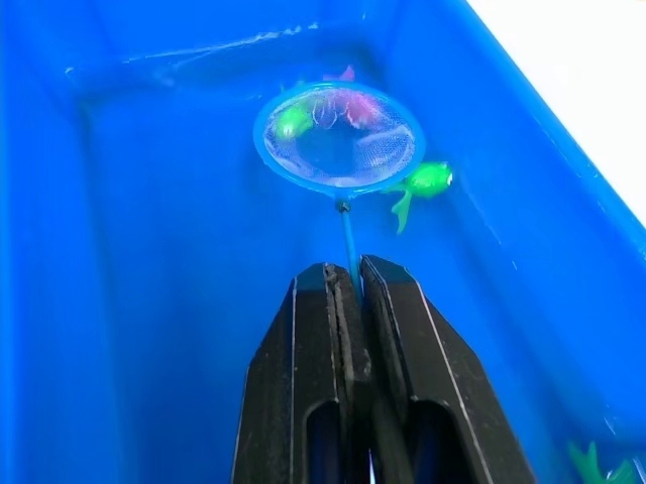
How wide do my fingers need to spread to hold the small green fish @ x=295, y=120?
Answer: 0.012 metres
